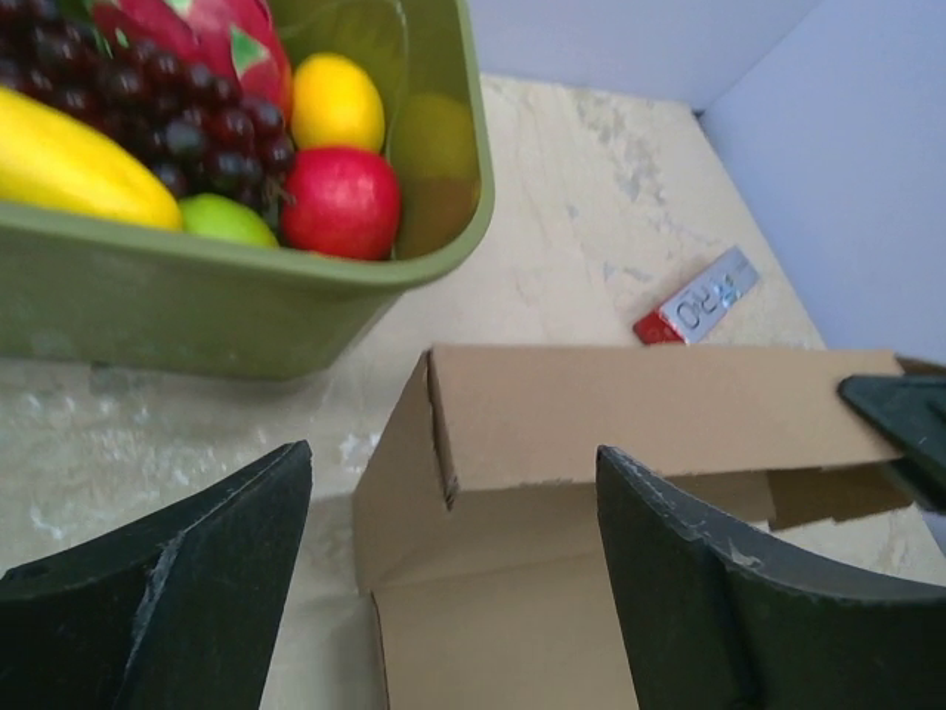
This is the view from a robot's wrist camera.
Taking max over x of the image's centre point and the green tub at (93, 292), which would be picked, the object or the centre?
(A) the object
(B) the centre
B
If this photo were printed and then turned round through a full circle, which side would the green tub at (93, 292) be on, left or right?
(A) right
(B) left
B
